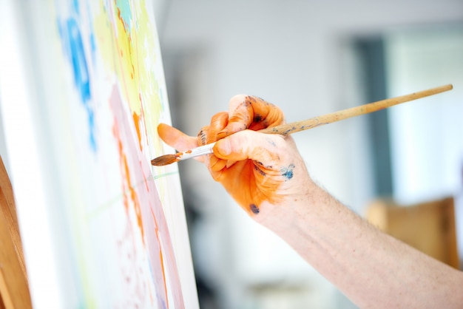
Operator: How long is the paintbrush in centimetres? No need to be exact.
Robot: 28 centimeters
